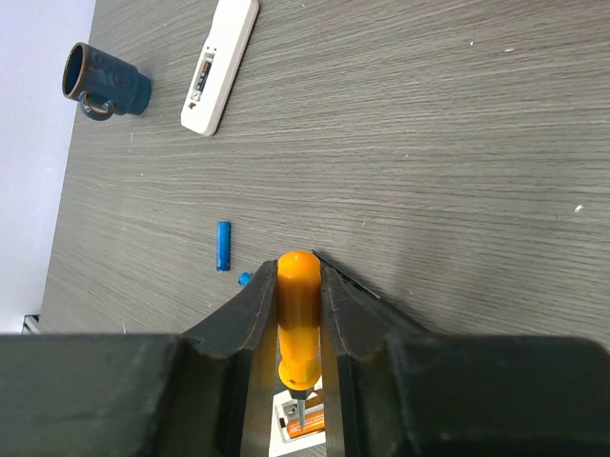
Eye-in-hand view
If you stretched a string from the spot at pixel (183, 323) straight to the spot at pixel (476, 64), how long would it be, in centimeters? 31.8 cm
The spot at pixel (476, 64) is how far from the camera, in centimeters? 20.5 cm
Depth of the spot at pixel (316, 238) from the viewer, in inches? 10.4 in
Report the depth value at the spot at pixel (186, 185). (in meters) 0.380 m
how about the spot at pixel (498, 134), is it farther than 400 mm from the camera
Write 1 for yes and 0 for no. 0
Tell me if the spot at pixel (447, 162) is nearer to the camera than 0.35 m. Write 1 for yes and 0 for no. 1
